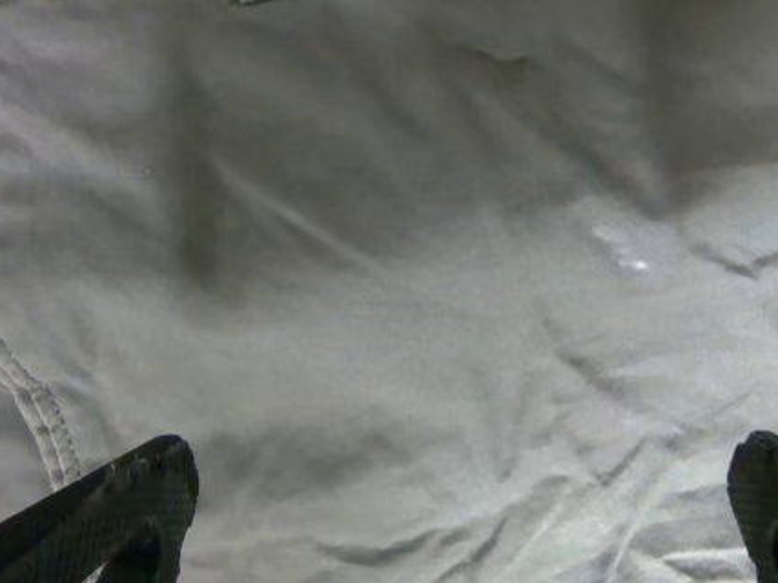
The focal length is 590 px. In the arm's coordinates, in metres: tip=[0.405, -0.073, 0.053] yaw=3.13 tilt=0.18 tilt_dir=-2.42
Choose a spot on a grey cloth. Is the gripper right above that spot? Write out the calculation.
Grey cloth: pixel (454, 215)
Spot straight below the gripper: (432, 307)
Gap right in the image ≈ 0.006 m
Gap up in the image ≈ 0.025 m
Image right, in the arm's axes = (cos(yaw), sin(yaw)) = (cos(3.13), sin(3.13)) = (-1.000, 0.012)
Image up, in the arm's axes = (-sin(yaw), cos(yaw)) = (-0.012, -1.000)
Move = gap right × image right + gap up × image up = 0.006 × (-1.000, 0.012) + 0.025 × (-0.012, -1.000) = (-0.006, -0.025) m
Target = tip + move = (0.405, -0.073) + (-0.006, -0.025) = (0.399, -0.098) m
Distance to move = √((-0.006)² + (-0.025)²) = 0.026 m
Lined up (within 0.02 m)? 0.026 ≥ 0.02, so no
